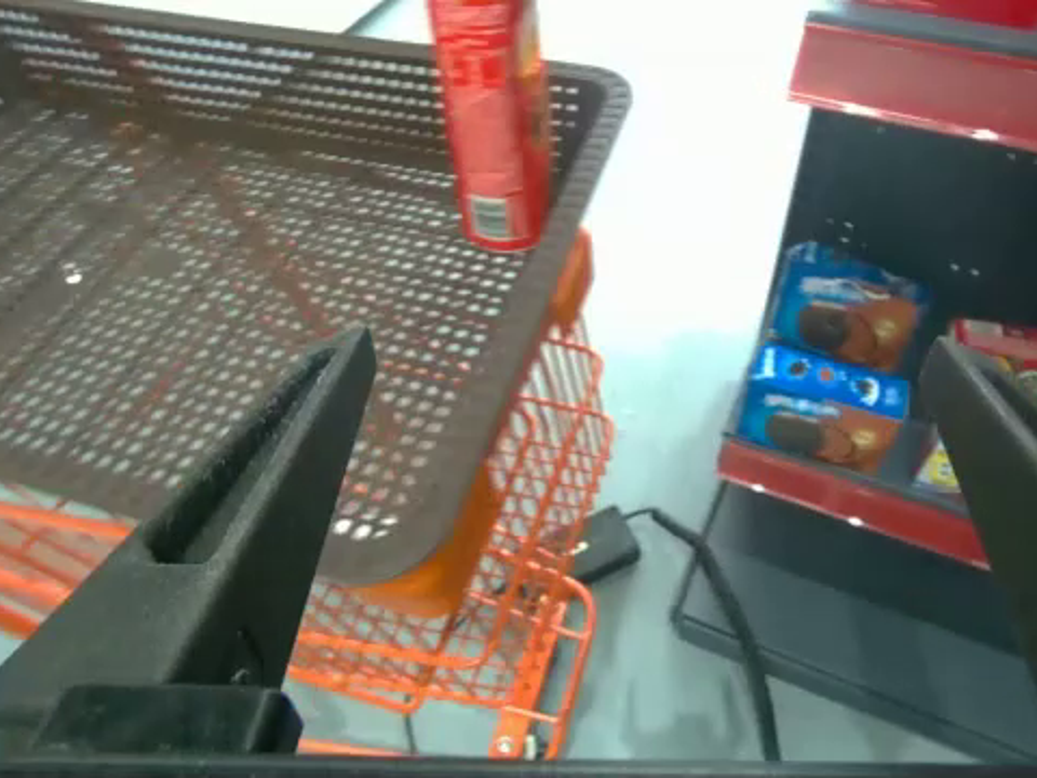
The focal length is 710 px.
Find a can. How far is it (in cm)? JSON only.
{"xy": [493, 74], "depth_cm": 34.9}
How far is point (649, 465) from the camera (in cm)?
118.1
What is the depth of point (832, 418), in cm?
61.5
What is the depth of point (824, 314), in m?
0.679
